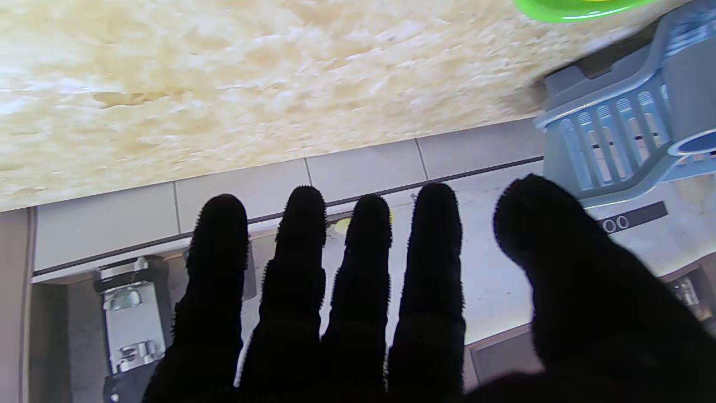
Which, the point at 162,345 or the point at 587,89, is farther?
the point at 162,345

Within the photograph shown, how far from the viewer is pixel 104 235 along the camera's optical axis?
0.49 metres

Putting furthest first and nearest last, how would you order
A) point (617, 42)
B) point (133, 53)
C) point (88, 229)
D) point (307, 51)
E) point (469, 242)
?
point (469, 242), point (88, 229), point (617, 42), point (307, 51), point (133, 53)

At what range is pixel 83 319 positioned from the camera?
451 mm

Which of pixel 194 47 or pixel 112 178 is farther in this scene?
pixel 112 178

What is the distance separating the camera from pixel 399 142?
64.1 cm

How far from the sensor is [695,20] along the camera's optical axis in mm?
320

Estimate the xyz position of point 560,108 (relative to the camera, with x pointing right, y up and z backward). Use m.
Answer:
(0.296, 0.125, -0.416)

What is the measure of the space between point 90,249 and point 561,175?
0.72 meters

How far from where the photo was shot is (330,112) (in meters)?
0.40

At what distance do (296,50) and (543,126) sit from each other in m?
0.39

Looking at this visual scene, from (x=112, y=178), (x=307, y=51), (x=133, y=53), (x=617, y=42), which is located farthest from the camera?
(x=112, y=178)

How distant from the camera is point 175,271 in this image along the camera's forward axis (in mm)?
486

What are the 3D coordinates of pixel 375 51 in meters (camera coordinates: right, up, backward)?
(0.029, 0.140, -0.288)

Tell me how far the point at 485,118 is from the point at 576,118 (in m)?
0.20

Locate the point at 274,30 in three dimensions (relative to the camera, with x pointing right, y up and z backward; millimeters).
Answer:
(-53, 128, -230)

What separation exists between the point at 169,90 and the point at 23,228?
0.44 m

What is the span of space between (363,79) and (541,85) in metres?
0.33

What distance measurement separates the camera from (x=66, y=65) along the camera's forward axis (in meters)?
0.21

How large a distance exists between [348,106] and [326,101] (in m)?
0.04

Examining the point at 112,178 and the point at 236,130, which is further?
the point at 112,178

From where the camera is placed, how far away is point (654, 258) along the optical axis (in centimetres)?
70.0

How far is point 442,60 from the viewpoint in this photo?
1.100ft
